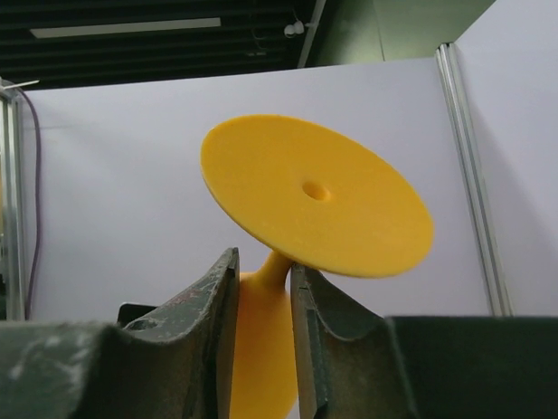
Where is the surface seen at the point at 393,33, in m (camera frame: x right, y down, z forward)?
(0.488, -0.746, 1.502)

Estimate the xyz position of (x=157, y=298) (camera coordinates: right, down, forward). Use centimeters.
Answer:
(-26.1, 19.1, 75.7)

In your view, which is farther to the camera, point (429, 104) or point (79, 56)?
point (79, 56)

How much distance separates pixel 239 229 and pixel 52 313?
43.5cm

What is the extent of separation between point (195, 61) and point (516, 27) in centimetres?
236.2

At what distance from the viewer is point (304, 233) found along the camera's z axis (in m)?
0.117

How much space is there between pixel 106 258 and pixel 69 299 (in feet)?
0.374

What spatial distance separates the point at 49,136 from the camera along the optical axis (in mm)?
793

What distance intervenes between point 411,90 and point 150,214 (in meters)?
0.678

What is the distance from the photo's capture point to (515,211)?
73.1cm

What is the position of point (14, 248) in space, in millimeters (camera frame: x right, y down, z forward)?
(-557, 82, 733)

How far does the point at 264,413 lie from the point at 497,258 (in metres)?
0.817

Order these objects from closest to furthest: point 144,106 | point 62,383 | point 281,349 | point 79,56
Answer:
point 62,383 < point 281,349 < point 144,106 < point 79,56

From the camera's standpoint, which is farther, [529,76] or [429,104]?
[429,104]

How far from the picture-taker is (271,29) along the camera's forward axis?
96.90 inches

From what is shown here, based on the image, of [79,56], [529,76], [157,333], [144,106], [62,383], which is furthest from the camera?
[79,56]

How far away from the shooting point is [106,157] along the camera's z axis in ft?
2.601

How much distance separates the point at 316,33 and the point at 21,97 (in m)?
2.004

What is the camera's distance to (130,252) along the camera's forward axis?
76.7cm

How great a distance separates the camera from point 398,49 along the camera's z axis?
1487 millimetres

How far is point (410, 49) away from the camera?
4.614 ft

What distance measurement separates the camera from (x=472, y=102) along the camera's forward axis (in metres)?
0.810

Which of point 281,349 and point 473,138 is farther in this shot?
point 473,138
